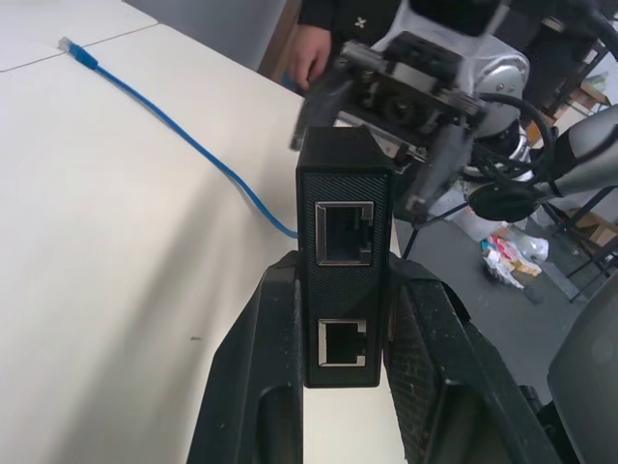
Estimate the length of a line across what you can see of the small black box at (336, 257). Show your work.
Real span ~ 1.9 cm
Opposite edges: (301, 257), (387, 257)
Apparent span = 387 - 301 = 86 px
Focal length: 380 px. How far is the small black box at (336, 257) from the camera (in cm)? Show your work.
Distance from the camera = focal length * real span / apparent span = 380 * 1.9 / 86 = 8.4 cm
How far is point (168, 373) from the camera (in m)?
0.19
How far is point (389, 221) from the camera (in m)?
0.08
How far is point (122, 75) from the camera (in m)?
0.39
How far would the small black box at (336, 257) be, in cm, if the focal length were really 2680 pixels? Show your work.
Distance from the camera = focal length * real span / apparent span = 2680 * 1.9 / 86 = 59.2 cm
